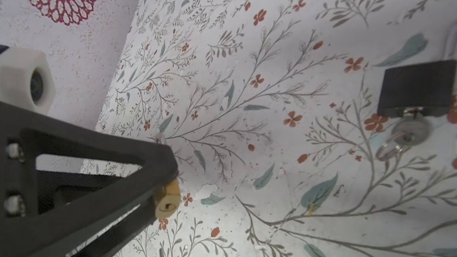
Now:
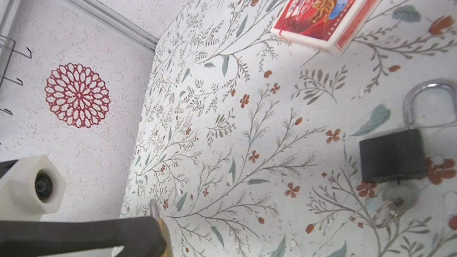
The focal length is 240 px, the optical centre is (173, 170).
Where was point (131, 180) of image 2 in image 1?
[110, 97]
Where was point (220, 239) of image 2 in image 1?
[202, 163]
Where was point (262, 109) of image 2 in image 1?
[278, 28]
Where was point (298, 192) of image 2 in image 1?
[298, 121]
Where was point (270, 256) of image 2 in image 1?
[253, 182]
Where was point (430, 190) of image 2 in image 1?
[445, 128]
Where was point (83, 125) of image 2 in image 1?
[61, 20]
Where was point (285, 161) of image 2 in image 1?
[292, 88]
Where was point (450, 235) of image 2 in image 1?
[449, 173]
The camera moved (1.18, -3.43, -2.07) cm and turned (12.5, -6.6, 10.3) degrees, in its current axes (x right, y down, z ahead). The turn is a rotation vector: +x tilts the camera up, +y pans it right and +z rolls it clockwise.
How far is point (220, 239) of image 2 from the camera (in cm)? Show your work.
Match in image 1: (202, 163)
Lens distortion: small, but non-square pixels can throw off triangulation
Depth ≈ 28.5 cm
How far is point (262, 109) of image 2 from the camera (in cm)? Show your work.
Match in image 1: (278, 28)
Lens distortion: small, but non-square pixels can throw off triangulation
Depth ≈ 28.1 cm
